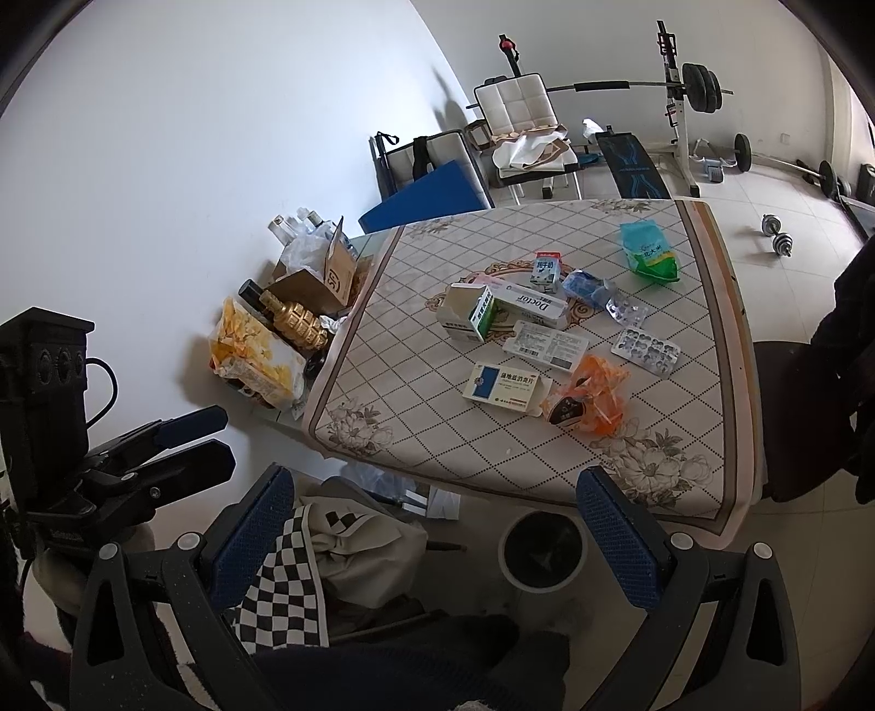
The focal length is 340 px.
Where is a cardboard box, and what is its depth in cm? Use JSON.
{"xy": [466, 312], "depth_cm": 57.7}
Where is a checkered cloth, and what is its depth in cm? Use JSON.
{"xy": [280, 611], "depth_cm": 57.0}
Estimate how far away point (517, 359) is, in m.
0.571
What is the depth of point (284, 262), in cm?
72.0
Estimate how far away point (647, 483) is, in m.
0.376
